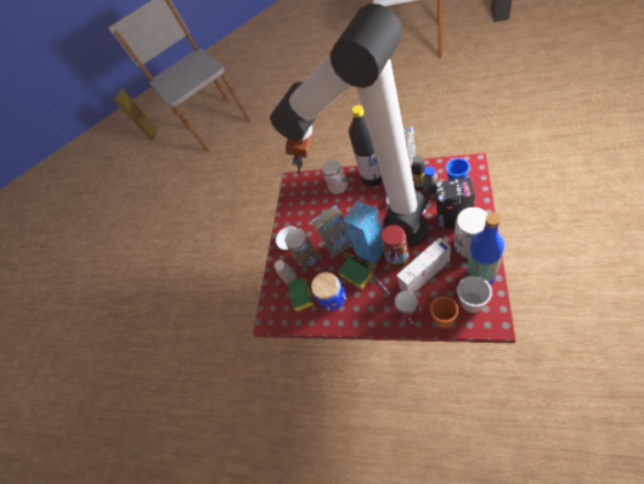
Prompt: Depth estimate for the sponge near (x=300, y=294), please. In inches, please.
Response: 45.1 in

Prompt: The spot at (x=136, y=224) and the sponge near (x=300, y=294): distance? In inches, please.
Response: 75.3 in

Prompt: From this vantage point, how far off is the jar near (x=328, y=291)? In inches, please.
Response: 41.3 in

